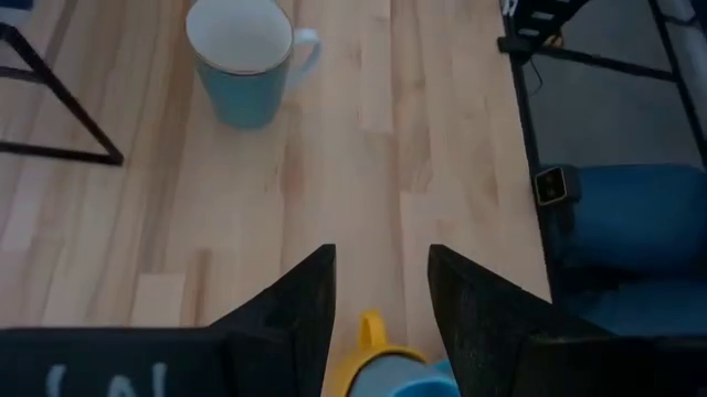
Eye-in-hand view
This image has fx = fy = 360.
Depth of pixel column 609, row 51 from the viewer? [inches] 76.9
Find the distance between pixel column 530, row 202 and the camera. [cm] 48.5
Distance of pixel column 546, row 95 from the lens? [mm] 1711
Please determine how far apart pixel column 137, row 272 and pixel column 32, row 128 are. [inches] 7.4
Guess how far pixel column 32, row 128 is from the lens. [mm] 362
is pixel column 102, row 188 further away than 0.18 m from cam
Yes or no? yes
